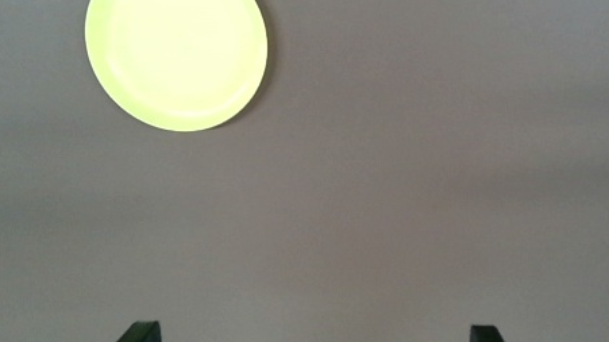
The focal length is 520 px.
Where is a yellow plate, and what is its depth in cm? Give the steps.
Position in the image: (177, 43)
Edges: (85, 39), (266, 39)
Size in the image = 266 - 85 = 181 px
Actual size ~ 18.5 cm
Depth = focal length * actual size / size in the image = 520 * 18.5 / 181 = 53.1 cm
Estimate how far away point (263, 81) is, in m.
0.561
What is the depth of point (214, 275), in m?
0.628
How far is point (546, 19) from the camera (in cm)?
54.4
